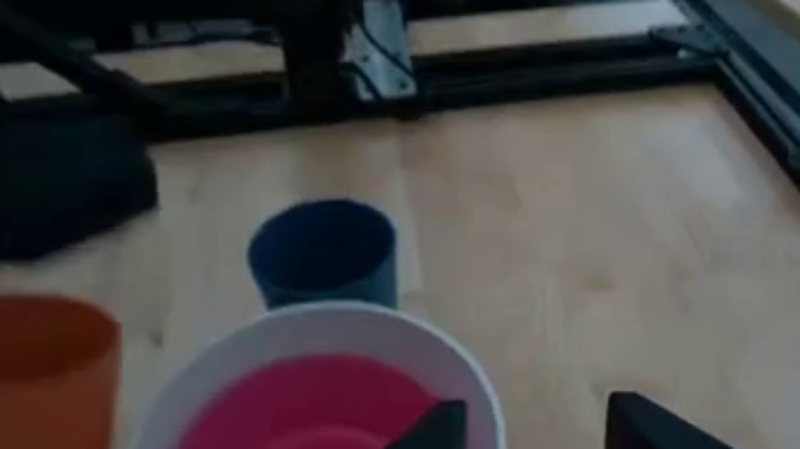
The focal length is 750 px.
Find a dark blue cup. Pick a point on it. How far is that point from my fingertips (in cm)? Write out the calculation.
Where the fingertips would meet: pixel (536, 424), depth ≈ 10.9 cm
Dark blue cup: pixel (320, 251), depth ≈ 41.1 cm
Ahead = object depth - fingertip depth = 41.1 - 10.9 = 30.2 cm
Right of the fingertips ≈ -8.9 cm
Down from the fingertips ≈ -4.4 cm
Straight-line distance = √(ahead² + right² + down²) = √(30.2² + (-8.9)² + (-4.4)²) = 31.8 cm
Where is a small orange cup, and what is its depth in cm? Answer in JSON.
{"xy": [8, 422], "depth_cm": 26.0}
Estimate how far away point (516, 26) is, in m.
0.72
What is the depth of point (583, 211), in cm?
54.0
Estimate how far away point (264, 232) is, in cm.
39.1
